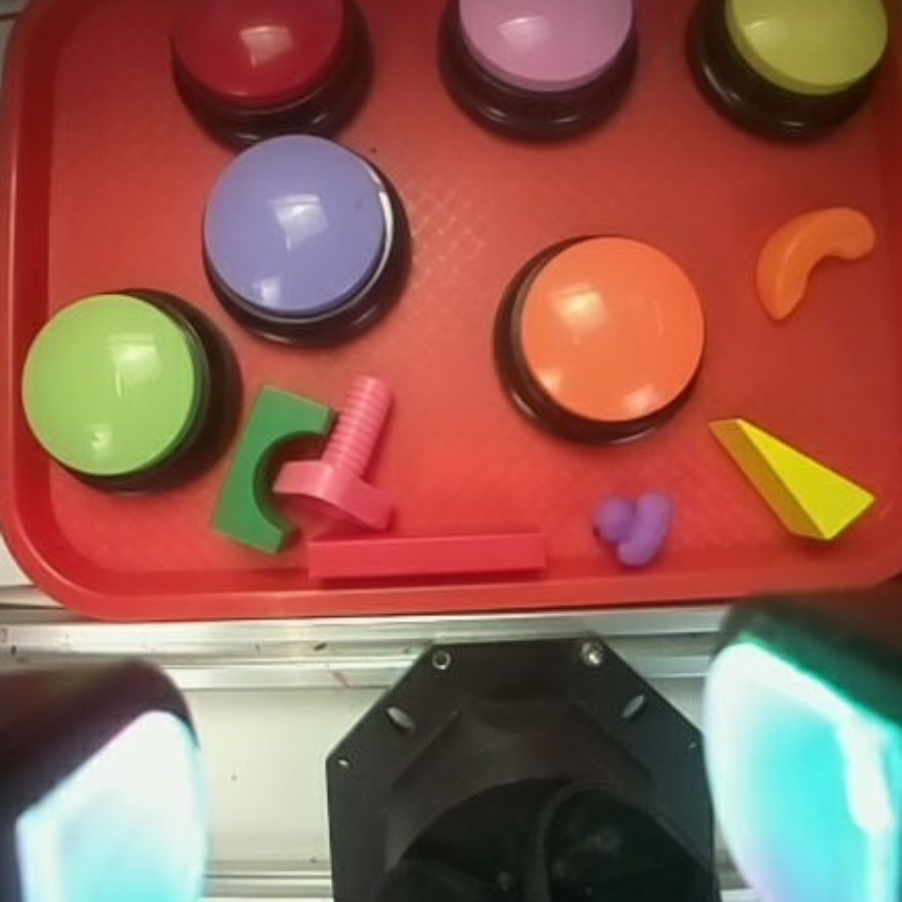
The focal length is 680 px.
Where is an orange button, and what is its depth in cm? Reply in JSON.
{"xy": [610, 336], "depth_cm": 27.1}
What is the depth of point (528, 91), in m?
0.284
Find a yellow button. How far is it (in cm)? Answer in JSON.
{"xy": [808, 25], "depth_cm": 27.2}
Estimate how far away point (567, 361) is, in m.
0.271
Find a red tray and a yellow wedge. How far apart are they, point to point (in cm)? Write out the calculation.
Red tray: pixel (452, 289), depth ≈ 30.3 cm
Yellow wedge: pixel (795, 476), depth ≈ 27.8 cm
Difference across the image ≈ 16.5 cm
Depth difference = 30.3 − 27.8 = 2.5 cm
Distance = √(difference across the image² + depth difference²) = √(16.5² + 2.5²) = 16.7 cm
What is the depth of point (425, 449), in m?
0.300
